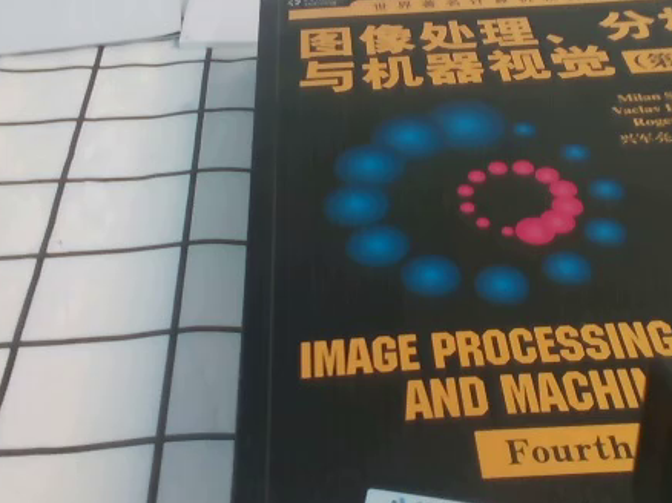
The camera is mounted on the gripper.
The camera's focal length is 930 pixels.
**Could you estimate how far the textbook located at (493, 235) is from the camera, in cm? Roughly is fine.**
roughly 27 centimetres

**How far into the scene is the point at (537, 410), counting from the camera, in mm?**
roughly 223 millimetres

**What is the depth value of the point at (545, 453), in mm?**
roughly 214 millimetres

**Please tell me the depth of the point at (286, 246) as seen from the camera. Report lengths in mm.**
roughly 272 millimetres

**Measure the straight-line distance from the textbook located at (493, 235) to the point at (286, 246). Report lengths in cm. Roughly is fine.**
roughly 6 centimetres

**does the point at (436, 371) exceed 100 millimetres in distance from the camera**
yes

